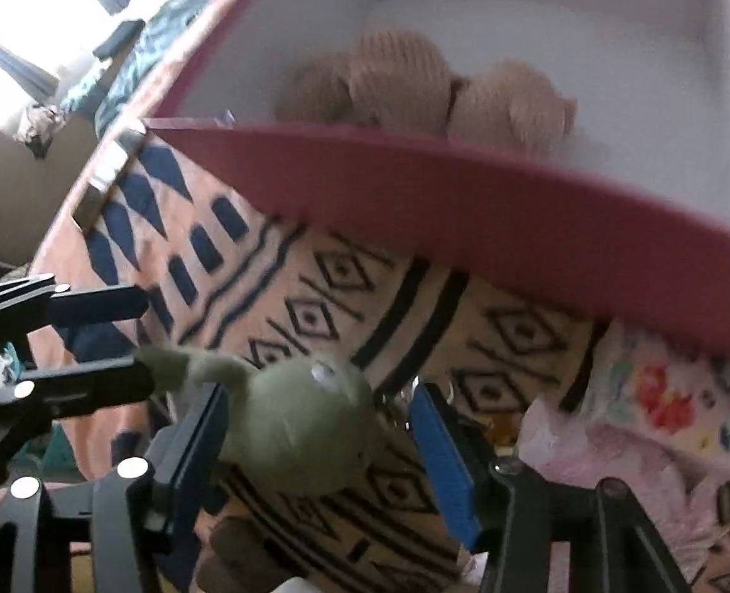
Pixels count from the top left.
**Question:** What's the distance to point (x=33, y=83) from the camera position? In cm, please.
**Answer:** Approximately 127.4 cm.

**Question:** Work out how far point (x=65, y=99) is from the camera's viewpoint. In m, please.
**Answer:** Approximately 1.426 m.

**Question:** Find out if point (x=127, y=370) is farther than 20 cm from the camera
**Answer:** No.

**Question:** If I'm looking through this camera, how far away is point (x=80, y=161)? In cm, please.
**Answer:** Approximately 152.5 cm.

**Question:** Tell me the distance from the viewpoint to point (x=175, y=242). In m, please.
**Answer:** Approximately 0.281 m.

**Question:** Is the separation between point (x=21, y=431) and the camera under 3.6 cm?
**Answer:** No.

